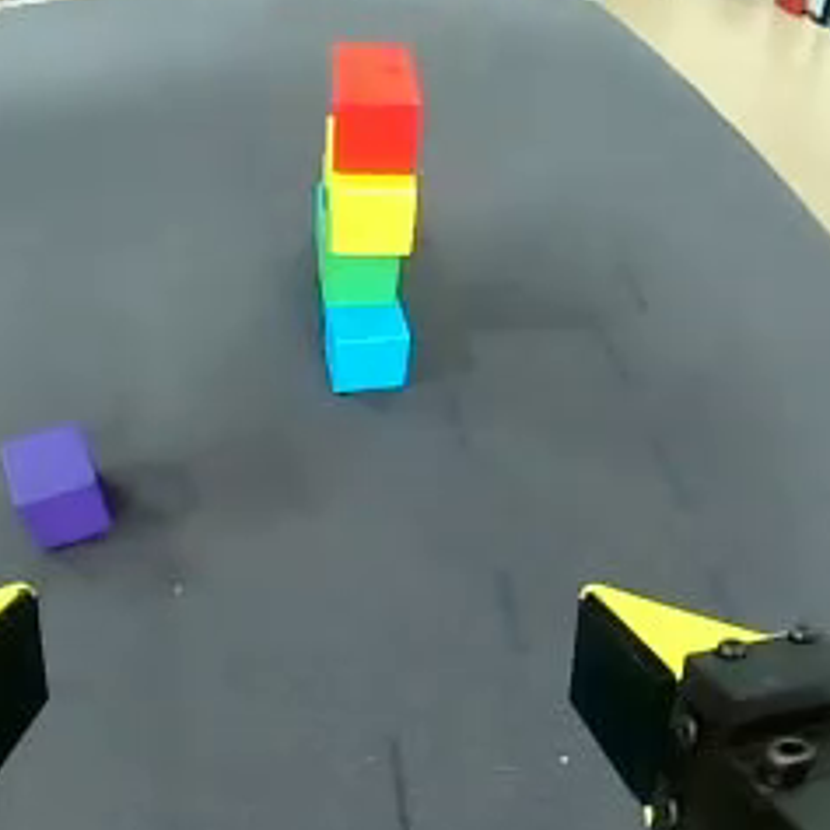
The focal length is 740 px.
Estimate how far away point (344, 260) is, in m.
0.285
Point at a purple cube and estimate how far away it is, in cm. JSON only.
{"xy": [57, 502], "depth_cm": 23.4}
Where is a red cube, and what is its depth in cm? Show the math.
Pixel: (376, 85)
Edges: (334, 108), (422, 108)
Size in pixels = 422 − 334 = 88 px
Real size ≈ 3.1 cm
Distance = focal length × real size ÷ size in pixels = 740 × 3.1 ÷ 88 = 26.1 cm
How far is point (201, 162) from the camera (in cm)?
44.5
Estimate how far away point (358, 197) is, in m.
0.263
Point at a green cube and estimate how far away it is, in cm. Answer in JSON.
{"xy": [355, 278], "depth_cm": 29.2}
